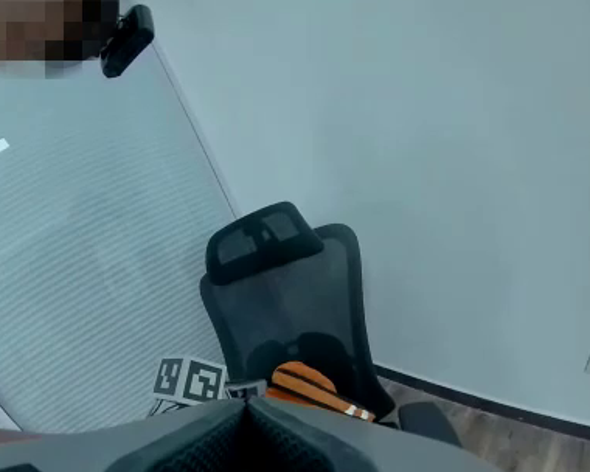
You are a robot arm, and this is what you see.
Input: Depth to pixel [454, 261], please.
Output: 67.2 centimeters from the camera.
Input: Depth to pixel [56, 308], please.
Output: 45.4 centimeters from the camera.
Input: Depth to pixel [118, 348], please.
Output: 55.4 centimeters from the camera.
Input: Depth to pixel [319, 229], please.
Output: 68.8 centimeters from the camera.
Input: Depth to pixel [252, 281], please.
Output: 70.7 centimeters from the camera.
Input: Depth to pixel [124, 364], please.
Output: 55.5 centimeters from the camera.
